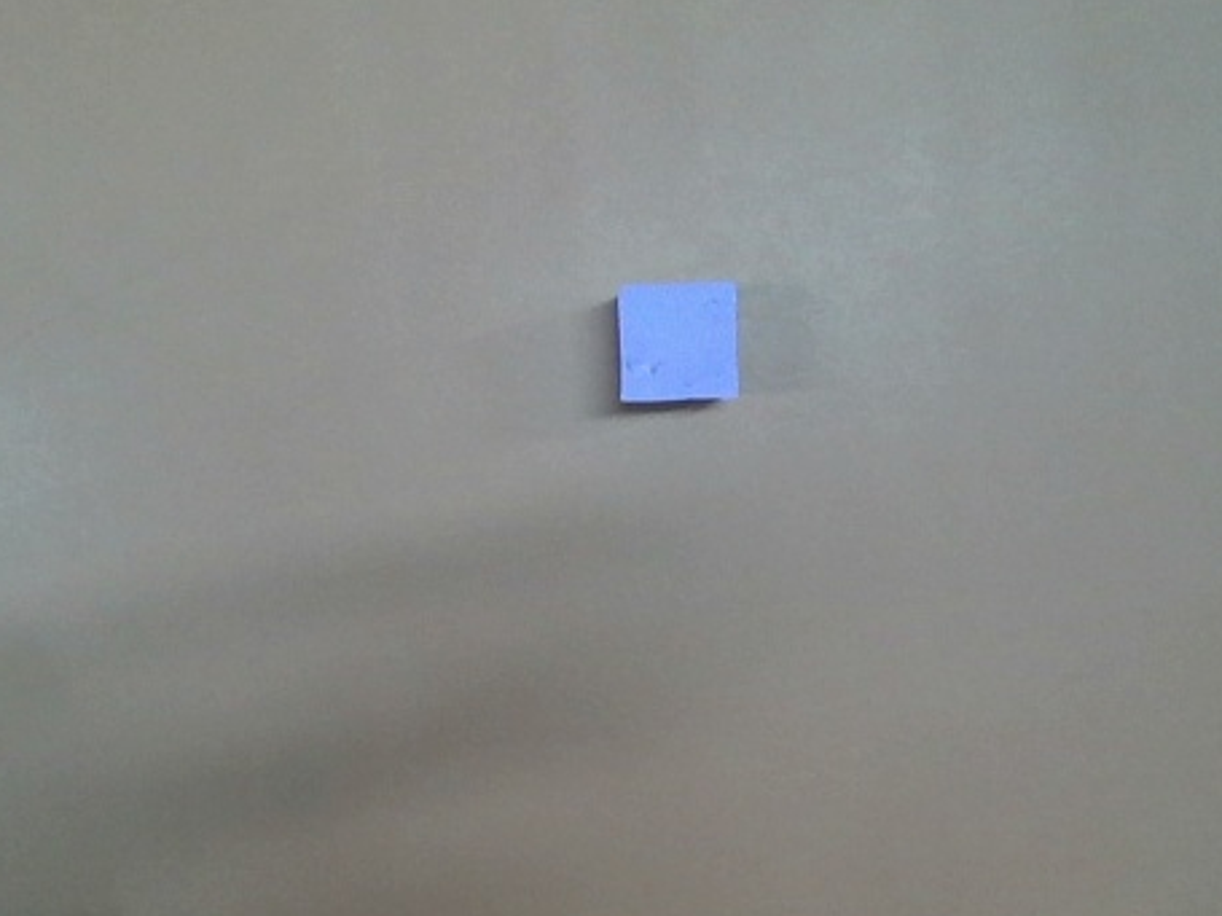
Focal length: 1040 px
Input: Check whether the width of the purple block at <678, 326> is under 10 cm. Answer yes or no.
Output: Yes
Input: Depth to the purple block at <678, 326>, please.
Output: 52.8 cm
